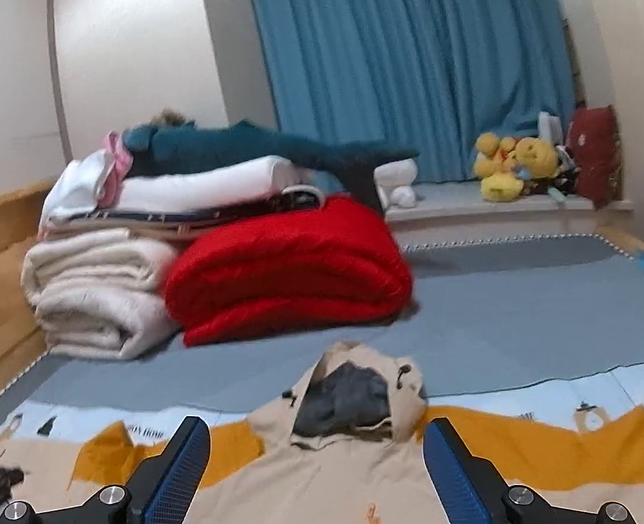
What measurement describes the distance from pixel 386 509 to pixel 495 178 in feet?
3.606

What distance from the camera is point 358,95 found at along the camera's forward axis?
1.706 meters

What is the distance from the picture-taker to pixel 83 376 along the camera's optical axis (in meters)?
0.781

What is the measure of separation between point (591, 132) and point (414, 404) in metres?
1.226

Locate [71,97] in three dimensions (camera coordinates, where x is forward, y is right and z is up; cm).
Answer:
(122.8, -110.0, 80.1)

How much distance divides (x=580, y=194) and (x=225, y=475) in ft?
4.621

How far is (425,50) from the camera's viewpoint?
5.121 feet

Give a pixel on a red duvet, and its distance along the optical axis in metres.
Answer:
(289, 272), 0.752 metres

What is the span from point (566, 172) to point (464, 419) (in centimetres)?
115.8

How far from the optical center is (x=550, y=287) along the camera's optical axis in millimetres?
778

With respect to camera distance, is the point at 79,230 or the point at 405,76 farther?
the point at 405,76

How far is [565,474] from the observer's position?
0.989 ft

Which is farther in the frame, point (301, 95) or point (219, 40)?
point (301, 95)

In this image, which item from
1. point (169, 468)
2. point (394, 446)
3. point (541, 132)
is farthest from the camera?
point (541, 132)

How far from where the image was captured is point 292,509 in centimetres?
34.5

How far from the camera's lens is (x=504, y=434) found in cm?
39.2

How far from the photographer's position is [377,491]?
356mm

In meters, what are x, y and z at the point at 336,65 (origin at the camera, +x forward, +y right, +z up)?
(1.671, 0.076, 1.016)
